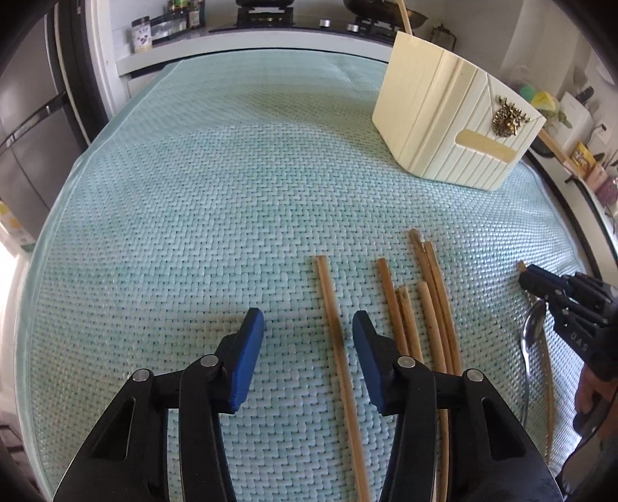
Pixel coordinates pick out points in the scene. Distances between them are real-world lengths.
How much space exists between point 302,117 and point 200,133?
113 millimetres

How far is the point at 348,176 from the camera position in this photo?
0.192 metres

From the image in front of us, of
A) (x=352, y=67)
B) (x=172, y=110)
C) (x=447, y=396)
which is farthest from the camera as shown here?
(x=352, y=67)

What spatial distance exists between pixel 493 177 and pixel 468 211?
71mm

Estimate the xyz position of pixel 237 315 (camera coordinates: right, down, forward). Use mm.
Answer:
(-38, 33, 125)

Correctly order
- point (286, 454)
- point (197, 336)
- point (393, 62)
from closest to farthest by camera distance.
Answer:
point (286, 454), point (197, 336), point (393, 62)

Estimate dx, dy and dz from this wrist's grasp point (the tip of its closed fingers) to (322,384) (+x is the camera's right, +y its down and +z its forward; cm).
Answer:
(0.8, 3.2, -2.0)

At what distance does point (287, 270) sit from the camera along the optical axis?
142 mm

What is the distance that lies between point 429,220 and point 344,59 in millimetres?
499

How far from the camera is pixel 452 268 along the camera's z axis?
0.156 m

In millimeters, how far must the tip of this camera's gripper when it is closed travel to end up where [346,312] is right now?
23

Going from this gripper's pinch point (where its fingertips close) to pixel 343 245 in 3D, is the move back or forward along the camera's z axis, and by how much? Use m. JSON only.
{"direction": "forward", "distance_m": 0.025}

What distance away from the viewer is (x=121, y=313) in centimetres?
11.2

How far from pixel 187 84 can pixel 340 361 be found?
0.439 metres

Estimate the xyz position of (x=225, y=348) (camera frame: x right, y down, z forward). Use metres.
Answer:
(-0.032, 0.036, 0.085)

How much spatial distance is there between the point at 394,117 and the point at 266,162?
5.39 inches

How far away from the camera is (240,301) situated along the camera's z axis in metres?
0.129

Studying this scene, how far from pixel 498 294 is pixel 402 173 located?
143 millimetres

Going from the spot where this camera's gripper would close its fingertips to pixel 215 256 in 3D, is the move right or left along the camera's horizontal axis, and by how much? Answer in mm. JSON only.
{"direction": "left", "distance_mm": 57}

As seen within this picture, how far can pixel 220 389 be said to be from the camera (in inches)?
2.60

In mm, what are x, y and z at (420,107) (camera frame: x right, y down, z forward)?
(97, -127, 158)

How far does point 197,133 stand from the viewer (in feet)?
0.673

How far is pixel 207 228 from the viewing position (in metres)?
0.150

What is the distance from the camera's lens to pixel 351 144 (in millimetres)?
217

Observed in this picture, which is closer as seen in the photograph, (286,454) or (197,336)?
(286,454)

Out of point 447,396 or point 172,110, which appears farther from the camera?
point 172,110

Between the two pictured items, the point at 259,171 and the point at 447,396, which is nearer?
the point at 447,396
